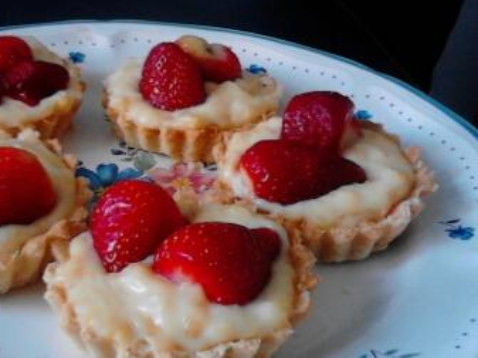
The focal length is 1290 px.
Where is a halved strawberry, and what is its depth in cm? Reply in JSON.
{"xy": [297, 171], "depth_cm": 40.5}
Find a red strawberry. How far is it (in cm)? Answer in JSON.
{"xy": [220, 259], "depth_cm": 35.3}
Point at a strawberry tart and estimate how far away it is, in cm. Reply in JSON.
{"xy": [178, 289], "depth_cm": 35.5}
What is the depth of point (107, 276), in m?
0.37
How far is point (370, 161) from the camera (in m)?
0.42
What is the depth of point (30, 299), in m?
0.39
